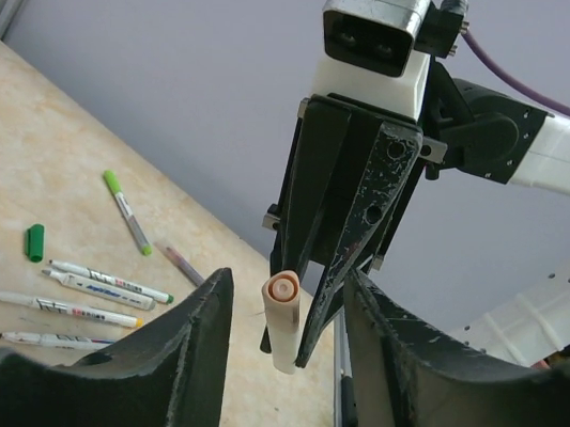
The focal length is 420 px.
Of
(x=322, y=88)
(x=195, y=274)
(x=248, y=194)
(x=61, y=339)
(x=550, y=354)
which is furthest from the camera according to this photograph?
(x=248, y=194)

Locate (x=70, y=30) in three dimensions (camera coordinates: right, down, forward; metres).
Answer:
(-0.347, -0.295, 0.676)

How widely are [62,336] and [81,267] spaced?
0.280 feet

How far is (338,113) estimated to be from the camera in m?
0.205

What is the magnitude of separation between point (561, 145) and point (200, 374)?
12.40 inches

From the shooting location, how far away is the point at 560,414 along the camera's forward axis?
3.5 centimetres

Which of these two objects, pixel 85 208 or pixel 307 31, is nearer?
pixel 85 208

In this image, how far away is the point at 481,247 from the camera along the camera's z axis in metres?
0.728

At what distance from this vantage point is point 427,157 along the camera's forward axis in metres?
0.218

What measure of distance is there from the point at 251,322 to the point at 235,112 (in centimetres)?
34.7

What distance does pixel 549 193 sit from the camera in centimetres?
68.4

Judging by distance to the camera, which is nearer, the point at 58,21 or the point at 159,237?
the point at 159,237

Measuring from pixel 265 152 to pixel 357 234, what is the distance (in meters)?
0.523

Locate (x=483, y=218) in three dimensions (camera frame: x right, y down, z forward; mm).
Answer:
(341, 8, 711)

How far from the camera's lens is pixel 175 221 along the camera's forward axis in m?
0.598

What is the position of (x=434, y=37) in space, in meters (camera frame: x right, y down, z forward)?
(0.065, -0.077, 0.183)

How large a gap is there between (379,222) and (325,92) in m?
0.072

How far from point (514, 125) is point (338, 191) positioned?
0.145 m

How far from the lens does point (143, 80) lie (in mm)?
691

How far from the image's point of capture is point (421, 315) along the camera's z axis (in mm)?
785

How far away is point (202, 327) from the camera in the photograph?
0.317 feet

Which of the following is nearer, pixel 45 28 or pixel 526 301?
pixel 526 301

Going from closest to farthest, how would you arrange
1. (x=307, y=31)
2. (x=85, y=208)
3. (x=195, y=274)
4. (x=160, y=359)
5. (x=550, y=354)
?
(x=160, y=359) < (x=550, y=354) < (x=85, y=208) < (x=195, y=274) < (x=307, y=31)
